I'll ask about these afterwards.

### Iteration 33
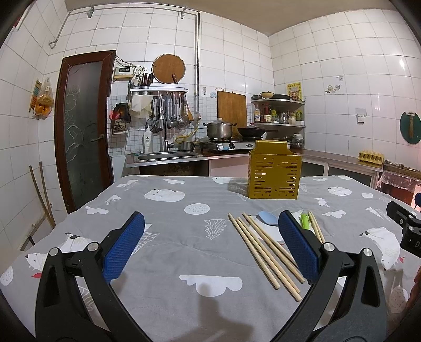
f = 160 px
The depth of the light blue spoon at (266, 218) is 33 centimetres.
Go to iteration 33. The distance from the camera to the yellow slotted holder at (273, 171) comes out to 43 centimetres.

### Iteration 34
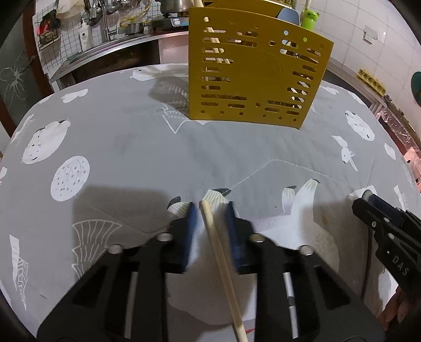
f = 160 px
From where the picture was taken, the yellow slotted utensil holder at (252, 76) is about 14 centimetres away.

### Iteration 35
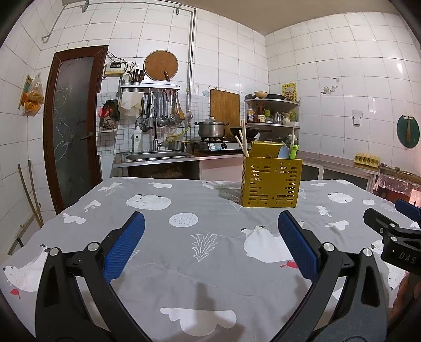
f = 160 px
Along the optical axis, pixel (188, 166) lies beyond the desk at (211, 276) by 108 centimetres.
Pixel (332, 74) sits 132 centimetres from the camera.
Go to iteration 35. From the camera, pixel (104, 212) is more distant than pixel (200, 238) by 4 centimetres.
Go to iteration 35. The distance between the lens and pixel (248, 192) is 40 centimetres.
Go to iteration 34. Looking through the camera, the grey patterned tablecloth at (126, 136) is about 16 centimetres away.
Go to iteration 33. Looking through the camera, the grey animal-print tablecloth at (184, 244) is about 25 centimetres away.
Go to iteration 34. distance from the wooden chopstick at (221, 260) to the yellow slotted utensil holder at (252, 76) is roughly 17 centimetres
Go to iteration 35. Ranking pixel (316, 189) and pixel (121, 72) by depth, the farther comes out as pixel (121, 72).
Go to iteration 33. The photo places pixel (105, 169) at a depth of 139 centimetres.
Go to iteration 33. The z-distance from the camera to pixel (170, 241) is 26 centimetres.
